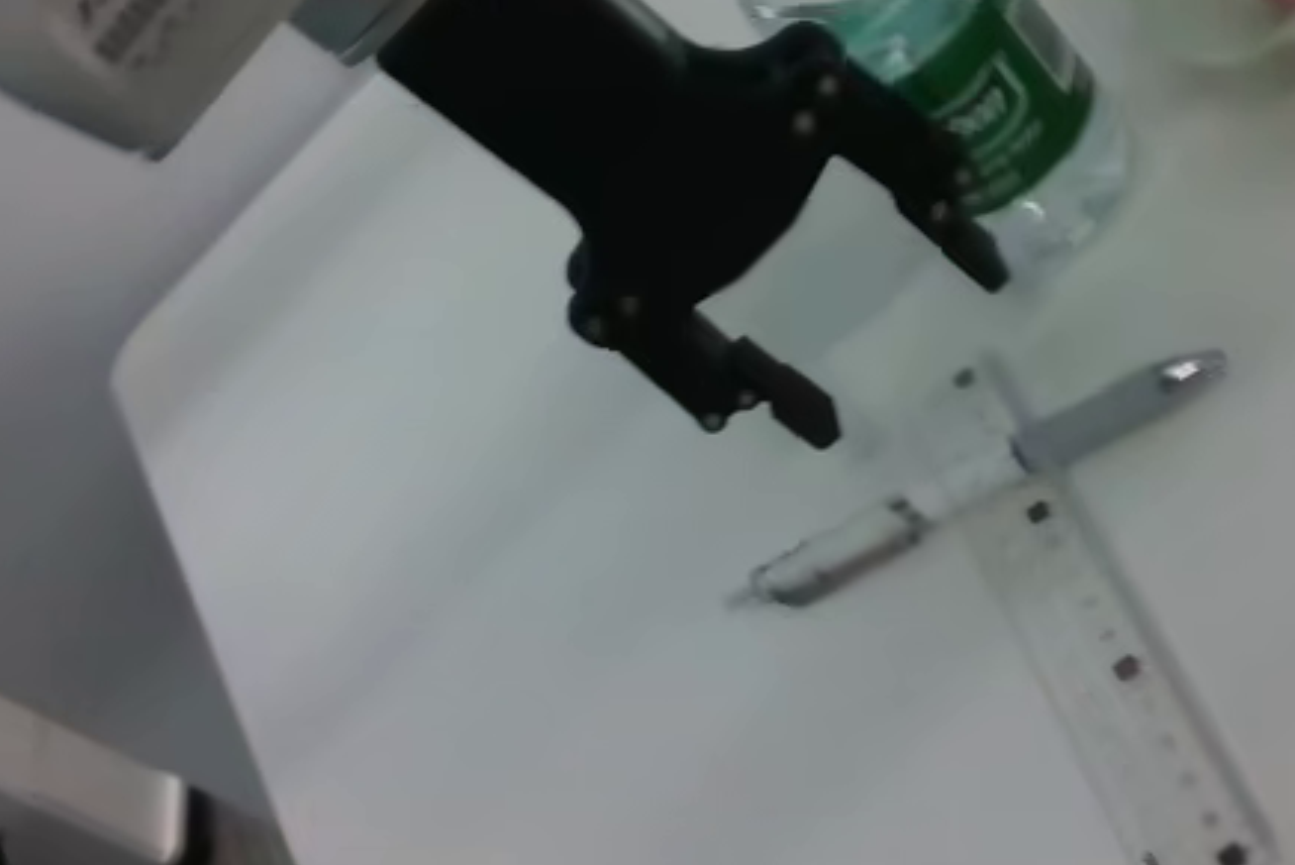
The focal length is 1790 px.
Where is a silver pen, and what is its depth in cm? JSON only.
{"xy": [1052, 444], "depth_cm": 44.6}
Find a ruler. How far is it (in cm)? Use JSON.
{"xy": [1177, 804], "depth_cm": 37.7}
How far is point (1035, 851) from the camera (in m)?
0.391
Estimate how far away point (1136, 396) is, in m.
0.436
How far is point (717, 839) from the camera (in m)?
0.449
